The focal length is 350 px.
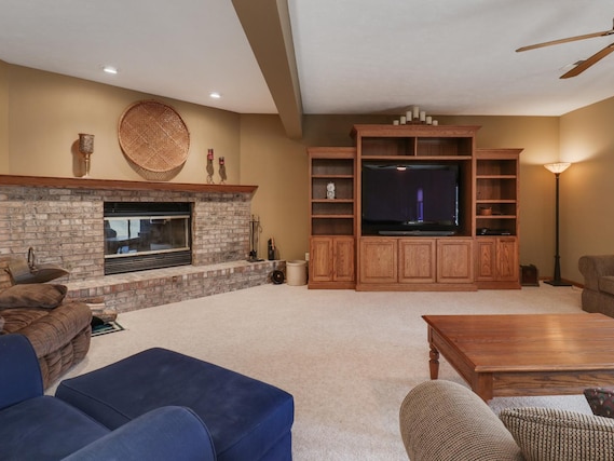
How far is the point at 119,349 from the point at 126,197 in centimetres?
212

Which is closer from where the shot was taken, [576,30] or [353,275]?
[576,30]

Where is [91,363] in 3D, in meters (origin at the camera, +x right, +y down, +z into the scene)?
(-1.62, 1.00, 2.63)

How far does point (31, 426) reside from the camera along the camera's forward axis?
1176 mm

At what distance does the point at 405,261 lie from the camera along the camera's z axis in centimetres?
503

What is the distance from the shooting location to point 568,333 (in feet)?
6.92

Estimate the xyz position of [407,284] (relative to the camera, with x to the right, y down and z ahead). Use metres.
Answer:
(1.42, 0.76, 5.02)

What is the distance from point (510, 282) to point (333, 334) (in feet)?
10.7

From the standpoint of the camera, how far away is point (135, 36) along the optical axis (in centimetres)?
298

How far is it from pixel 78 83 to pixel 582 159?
21.9 feet

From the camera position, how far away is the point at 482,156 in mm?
5142

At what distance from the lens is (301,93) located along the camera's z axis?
4.50m

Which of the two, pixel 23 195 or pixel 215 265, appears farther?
pixel 215 265

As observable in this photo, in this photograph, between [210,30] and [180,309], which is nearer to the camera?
[210,30]

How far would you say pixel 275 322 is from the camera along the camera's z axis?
3615mm

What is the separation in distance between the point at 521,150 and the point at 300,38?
381cm

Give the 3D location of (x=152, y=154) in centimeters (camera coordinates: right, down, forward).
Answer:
(-198, -97, 451)

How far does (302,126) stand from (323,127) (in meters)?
0.34

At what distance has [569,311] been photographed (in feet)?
13.1

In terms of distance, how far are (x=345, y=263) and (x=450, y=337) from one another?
3.14 m

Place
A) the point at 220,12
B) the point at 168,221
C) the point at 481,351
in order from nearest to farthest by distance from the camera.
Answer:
the point at 481,351
the point at 220,12
the point at 168,221

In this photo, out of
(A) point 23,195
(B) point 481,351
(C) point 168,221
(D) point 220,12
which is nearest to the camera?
(B) point 481,351

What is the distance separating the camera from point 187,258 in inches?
199
